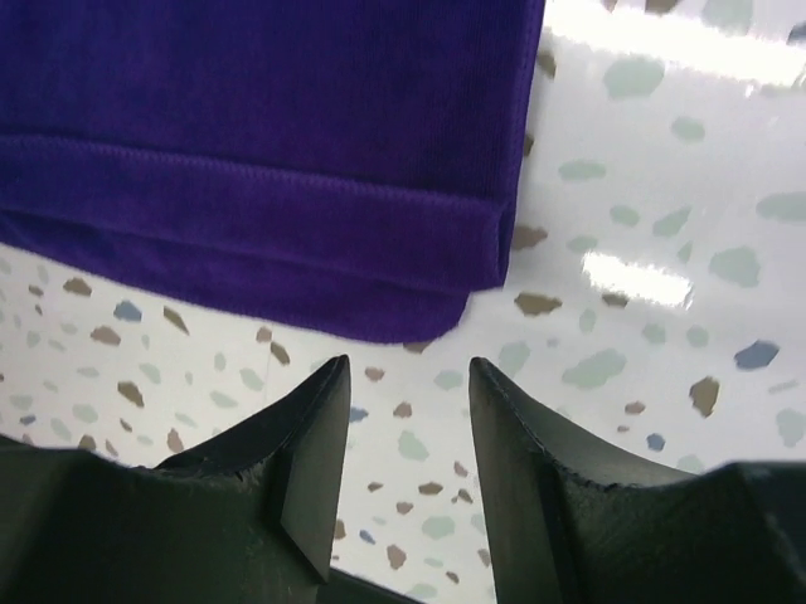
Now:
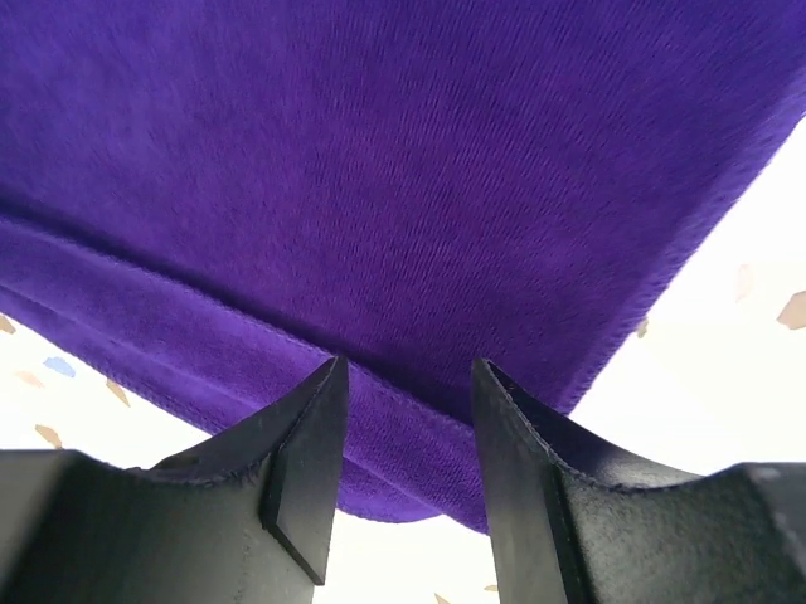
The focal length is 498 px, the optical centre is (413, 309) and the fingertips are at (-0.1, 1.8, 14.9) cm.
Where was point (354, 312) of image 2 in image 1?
[328, 139]
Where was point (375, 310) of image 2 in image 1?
[343, 129]
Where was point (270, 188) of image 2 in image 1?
[242, 56]
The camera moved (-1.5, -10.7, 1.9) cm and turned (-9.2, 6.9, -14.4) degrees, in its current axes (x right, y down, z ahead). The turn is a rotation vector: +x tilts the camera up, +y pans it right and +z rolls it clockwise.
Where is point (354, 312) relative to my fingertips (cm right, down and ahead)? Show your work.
In image 1: (328, 139)
Lens distortion: small
Without the rotation = (328, 139) rotated by (9.2, -6.9, 14.4) degrees = (317, 13)
Disparity in y = 13 - 312 = -299 px
Pixels from centre = 13 - 309 = -296 px
Depth = (focal length * move down - pixels from centre * move ahead) / disparity = (498 * (-10.7) - (-296) * 1.9) / (-299) = (-5328.6 - (-562.4)) / (-299) = -4766.2 / (-299) = 15.9 cm
Right of the camera = (x - centre x) * depth / focal length = (354 - 413) * 15.9 / 498 = -1.9 cm
Down from the camera = (y - centre y) * depth / focal length = (312 - 309) * 15.9 / 498 = 0.1 cm
From the fingertips = (right, down, depth) - fingertips = (-1.9, 0.1, 15.9) - (-0.1, 1.8, 14.9) = (-1.8, -1.7, 1.0) cm
Between the fingers? no
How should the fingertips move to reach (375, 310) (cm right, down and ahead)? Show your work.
In image 1: (343, 129)
Lens distortion: small
Without the rotation = (343, 129) rotated by (9.2, -6.9, 14.4) degrees = (336, 7)
Disparity in y = 7 - 310 = -303 px
Pixels from centre = 7 - 309 = -302 px
Depth = (focal length * move down - pixels from centre * move ahead) / disparity = (498 * (-10.7) - (-302) * 1.9) / (-303) = (-5328.6 - (-573.8)) / (-303) = -4754.8 / (-303) = 15.7 cm
Right of the camera = (x - centre x) * depth / focal length = (375 - 413) * 15.7 / 498 = -1.2 cm
Down from the camera = (y - centre y) * depth / focal length = (310 - 309) * 15.7 / 498 = 0.0 cm
From the fingertips = (right, down, depth) - fingertips = (-1.2, 0.0, 15.7) - (-0.1, 1.8, 14.9) = (-1.1, -1.8, 0.8) cm
Between the fingers? no
